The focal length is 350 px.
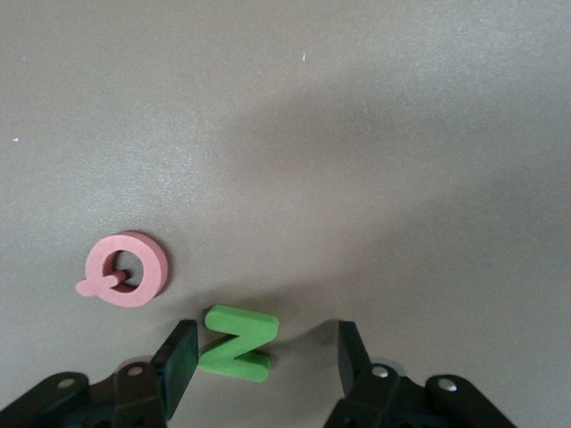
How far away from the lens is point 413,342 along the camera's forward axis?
0.519ft

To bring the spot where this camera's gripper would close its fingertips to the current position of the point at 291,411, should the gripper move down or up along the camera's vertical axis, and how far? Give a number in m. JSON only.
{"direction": "down", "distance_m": 0.031}

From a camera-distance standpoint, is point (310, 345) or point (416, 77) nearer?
point (416, 77)

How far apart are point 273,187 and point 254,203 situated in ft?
0.035

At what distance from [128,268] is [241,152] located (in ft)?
0.238

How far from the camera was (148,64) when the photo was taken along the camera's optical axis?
0.453ft

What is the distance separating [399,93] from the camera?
0.456 ft

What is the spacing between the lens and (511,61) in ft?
0.448

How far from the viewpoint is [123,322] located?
15.8 cm

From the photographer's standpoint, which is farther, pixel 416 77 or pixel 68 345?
pixel 68 345

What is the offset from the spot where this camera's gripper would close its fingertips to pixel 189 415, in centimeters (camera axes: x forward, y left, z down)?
(0.2, 3.7, 3.3)

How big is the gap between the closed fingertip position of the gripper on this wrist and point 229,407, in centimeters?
3.4

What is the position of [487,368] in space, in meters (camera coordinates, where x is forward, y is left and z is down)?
(0.160, -0.093, 0.071)

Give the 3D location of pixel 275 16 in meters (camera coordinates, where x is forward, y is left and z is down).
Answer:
(0.134, 0.005, -0.079)

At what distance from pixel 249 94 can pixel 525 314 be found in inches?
6.13

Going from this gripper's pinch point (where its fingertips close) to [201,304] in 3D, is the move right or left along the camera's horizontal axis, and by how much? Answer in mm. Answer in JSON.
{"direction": "left", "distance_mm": 29}

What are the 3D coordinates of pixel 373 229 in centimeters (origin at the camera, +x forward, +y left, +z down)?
(14.9, -3.7, 0.5)

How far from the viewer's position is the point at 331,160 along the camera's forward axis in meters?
0.144

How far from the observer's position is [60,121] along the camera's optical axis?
142mm

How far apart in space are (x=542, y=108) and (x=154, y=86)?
0.519ft

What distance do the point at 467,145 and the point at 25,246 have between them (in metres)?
0.195

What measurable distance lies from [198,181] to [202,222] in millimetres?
18

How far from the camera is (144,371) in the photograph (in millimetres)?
112

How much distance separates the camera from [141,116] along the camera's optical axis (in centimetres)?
14.2
